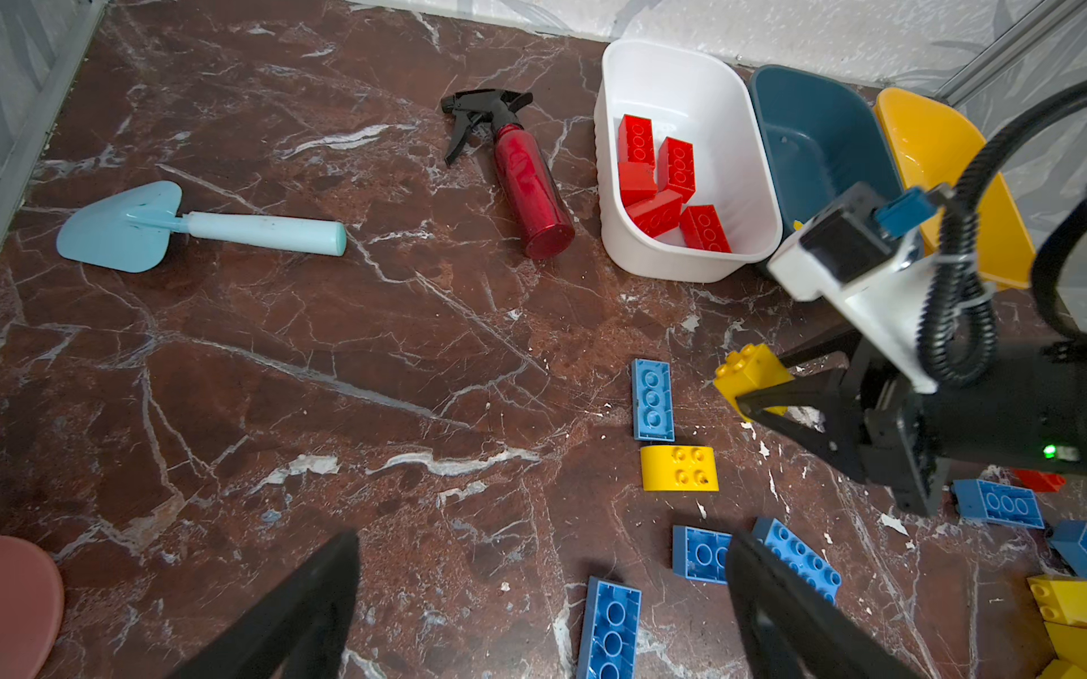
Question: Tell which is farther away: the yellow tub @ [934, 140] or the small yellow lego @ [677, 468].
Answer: It's the yellow tub.

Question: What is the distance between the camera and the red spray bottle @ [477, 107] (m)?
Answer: Approximately 0.378 m.

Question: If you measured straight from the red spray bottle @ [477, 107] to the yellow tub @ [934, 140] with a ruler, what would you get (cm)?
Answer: Around 59.7 cm.

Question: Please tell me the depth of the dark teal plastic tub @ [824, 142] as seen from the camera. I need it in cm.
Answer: It's 48.7 cm away.

